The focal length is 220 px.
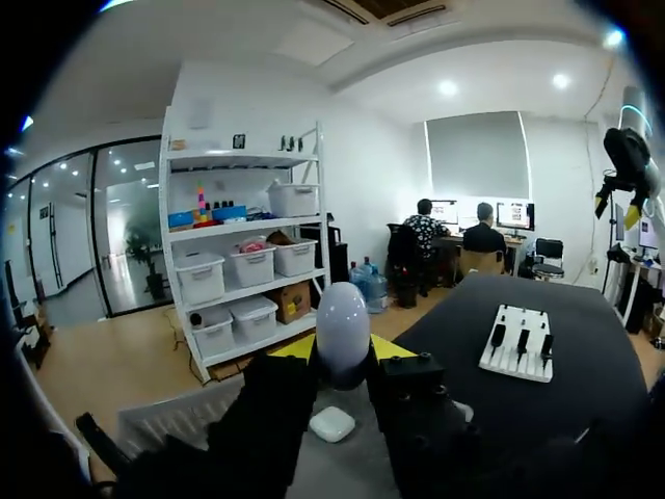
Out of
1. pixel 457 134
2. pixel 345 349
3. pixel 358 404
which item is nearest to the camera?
pixel 345 349

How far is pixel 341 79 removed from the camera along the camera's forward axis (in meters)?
1.890

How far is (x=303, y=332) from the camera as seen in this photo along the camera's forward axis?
179.6 cm

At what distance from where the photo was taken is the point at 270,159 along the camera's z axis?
138.5cm

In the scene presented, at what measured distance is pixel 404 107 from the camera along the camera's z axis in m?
2.456

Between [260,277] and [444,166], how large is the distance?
2.970m

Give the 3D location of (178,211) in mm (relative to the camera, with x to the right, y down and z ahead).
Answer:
(-1235, -316, 1285)

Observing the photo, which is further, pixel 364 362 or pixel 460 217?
pixel 460 217

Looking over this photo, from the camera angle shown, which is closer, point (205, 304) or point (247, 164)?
point (205, 304)

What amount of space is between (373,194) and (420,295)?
137.6 cm

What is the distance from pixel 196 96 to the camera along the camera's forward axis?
1169 millimetres

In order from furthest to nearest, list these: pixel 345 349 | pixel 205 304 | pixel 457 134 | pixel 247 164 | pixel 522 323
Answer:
pixel 457 134, pixel 247 164, pixel 205 304, pixel 522 323, pixel 345 349

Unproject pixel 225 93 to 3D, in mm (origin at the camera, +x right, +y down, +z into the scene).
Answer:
(-1026, -1413, 1332)

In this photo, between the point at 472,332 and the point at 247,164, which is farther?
the point at 247,164

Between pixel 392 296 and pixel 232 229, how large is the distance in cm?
194.9

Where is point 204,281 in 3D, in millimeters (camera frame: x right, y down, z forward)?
(-779, 155, 1050)

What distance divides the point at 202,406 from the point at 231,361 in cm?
139.6

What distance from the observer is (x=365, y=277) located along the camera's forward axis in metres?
2.160

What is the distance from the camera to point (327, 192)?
221.7cm

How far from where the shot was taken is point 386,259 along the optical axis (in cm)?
294.7

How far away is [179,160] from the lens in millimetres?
957

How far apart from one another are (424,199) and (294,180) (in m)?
1.539

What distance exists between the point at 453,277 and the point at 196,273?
103.02 inches
